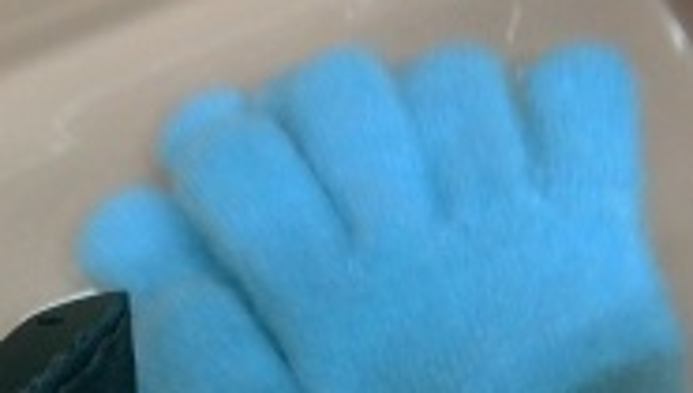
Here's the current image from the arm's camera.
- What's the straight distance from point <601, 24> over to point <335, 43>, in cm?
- 5.5 centimeters
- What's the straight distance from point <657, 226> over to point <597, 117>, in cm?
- 2.4 centimeters
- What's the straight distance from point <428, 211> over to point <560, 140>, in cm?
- 2.9 centimeters
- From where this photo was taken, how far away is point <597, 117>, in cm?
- 15.6 centimeters
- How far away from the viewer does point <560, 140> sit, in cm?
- 15.5 centimeters
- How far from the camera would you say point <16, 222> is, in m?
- 0.162 meters
